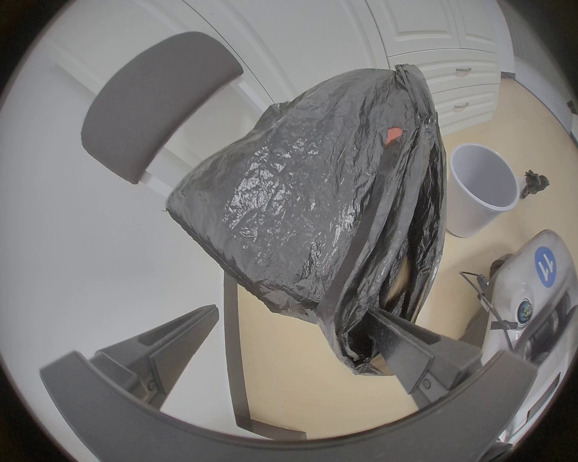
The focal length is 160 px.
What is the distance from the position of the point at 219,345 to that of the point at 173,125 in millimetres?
789

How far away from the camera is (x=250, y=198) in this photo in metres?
0.172

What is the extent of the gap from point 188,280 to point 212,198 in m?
0.558

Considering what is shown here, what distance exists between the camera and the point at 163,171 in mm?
429

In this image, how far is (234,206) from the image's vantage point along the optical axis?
179mm

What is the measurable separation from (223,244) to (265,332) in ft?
2.009

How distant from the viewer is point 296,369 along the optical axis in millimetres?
477

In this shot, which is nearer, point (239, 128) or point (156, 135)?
point (156, 135)

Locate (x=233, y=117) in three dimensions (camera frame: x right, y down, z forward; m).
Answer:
(-0.172, -0.360, 0.411)

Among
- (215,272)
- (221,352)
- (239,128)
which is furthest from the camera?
(215,272)

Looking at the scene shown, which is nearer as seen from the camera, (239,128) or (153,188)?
(153,188)

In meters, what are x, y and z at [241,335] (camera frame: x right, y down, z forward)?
(-0.227, 0.514, 0.663)

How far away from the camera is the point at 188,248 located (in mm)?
639

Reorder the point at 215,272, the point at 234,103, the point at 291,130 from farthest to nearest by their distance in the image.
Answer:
the point at 215,272 → the point at 234,103 → the point at 291,130

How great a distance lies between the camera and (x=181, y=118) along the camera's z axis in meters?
0.238

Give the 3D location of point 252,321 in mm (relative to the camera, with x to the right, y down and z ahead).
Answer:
(-171, 431, 670)

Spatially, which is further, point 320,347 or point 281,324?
point 281,324

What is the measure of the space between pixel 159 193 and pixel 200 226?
0.573ft

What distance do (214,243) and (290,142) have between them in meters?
0.156

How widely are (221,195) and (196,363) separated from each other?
0.655 metres

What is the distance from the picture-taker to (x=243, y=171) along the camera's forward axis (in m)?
0.185

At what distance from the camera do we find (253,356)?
22.91 inches

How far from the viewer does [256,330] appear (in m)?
0.637
